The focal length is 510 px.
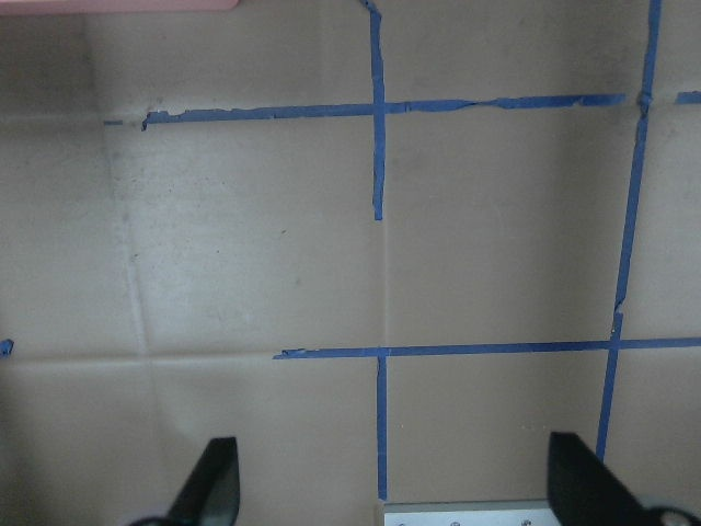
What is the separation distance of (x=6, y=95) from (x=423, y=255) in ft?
1.354

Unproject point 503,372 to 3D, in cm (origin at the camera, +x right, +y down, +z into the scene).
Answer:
(15.4, 11.9, 53.4)

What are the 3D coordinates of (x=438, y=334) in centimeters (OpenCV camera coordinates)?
(8.4, 7.8, 52.2)

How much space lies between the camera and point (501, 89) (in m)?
0.453

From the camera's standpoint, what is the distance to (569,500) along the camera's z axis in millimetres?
131

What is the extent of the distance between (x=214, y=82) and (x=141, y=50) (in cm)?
6.7

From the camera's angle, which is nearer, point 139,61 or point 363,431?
point 139,61

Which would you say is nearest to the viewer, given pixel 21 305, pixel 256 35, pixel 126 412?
pixel 256 35

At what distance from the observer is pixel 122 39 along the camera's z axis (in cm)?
44.3

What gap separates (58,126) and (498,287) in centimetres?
44.5

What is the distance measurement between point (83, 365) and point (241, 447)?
190 millimetres

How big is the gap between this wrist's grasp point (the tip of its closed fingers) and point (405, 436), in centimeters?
42.3

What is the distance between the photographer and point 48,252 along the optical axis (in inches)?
19.63

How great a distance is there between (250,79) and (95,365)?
1.106ft

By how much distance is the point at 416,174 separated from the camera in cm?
47.5

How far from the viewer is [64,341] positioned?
526mm

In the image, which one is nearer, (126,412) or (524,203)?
(524,203)

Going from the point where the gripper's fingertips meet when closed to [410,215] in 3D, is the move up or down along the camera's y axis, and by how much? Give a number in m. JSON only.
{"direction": "up", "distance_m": 0.103}

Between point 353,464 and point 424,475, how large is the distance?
0.268 ft

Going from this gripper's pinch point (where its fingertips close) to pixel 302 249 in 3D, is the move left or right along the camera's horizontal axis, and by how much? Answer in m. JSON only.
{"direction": "left", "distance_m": 0.064}

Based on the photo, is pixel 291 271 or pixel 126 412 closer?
pixel 291 271

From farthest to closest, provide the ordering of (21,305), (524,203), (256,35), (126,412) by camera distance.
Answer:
(126,412)
(21,305)
(524,203)
(256,35)

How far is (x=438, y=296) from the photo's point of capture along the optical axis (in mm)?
510

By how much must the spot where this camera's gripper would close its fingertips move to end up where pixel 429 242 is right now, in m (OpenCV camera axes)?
(0.060, -0.077, 0.335)

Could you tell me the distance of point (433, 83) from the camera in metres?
0.452

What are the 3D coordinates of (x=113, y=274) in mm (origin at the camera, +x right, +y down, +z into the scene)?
(-243, 15, 505)

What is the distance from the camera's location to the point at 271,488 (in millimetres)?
578
